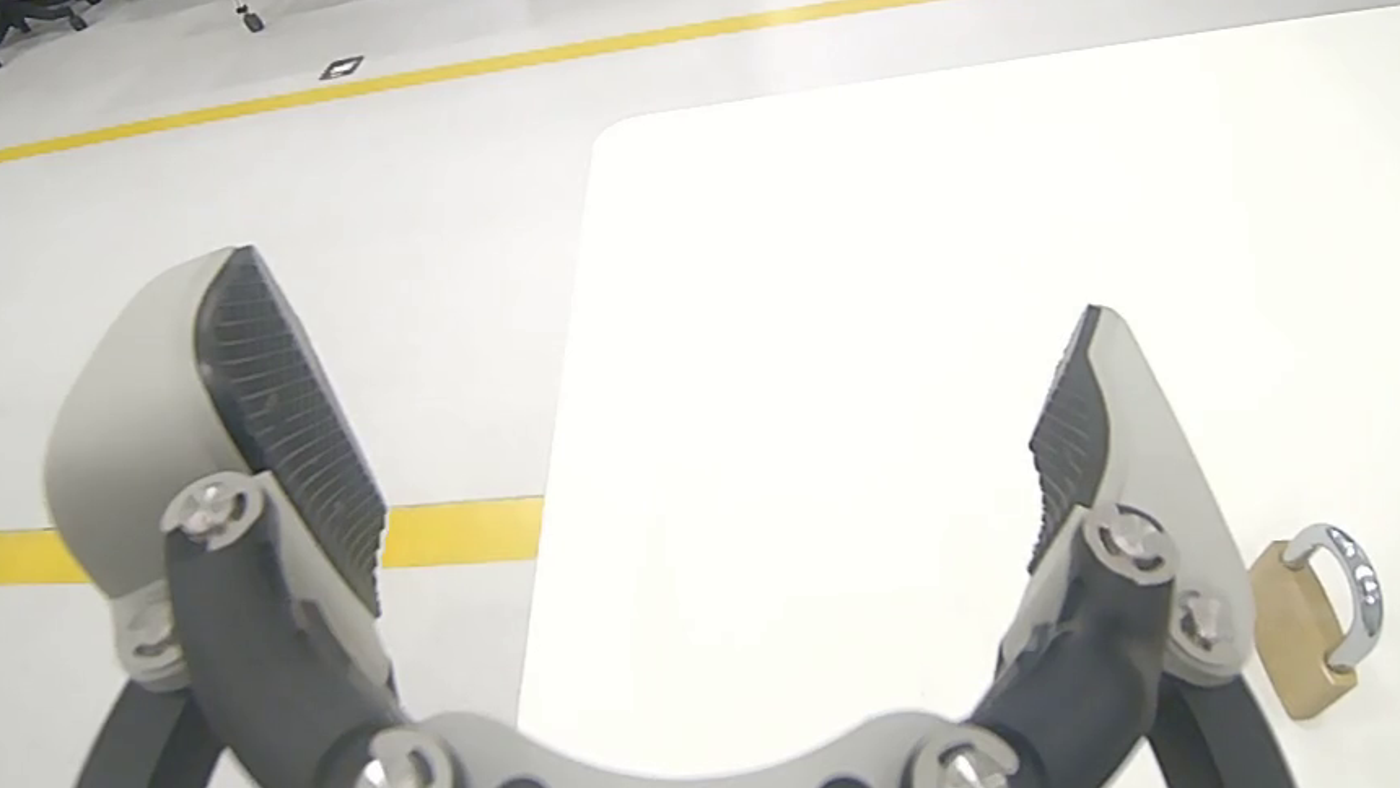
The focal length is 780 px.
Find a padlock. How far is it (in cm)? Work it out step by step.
Position in the image: (1303, 634)
Edge pixels: (1285, 540), (1350, 689)
Span in pixels = √((1350 - 1285)² + (689 - 540)²) = 163 px
True span ≈ 4.4 cm
Depth = focal length · true span / span in pixels = 780 · 4.4 / 163 = 21.1 cm
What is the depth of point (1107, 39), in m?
1.77
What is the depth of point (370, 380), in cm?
143.7
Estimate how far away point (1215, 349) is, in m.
0.33
